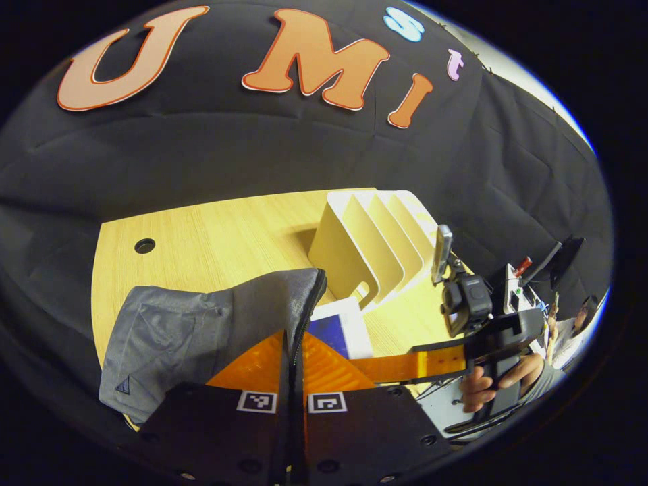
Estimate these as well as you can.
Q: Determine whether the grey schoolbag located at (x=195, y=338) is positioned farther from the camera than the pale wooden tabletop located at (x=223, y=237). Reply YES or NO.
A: NO
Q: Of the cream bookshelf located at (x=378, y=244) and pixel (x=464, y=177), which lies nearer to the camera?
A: cream bookshelf located at (x=378, y=244)
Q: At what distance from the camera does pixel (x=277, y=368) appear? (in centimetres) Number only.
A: 8.6
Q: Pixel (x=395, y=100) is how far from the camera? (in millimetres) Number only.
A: 574
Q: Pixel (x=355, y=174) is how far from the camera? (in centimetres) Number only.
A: 86.6
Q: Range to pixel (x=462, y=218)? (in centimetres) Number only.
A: 125.3
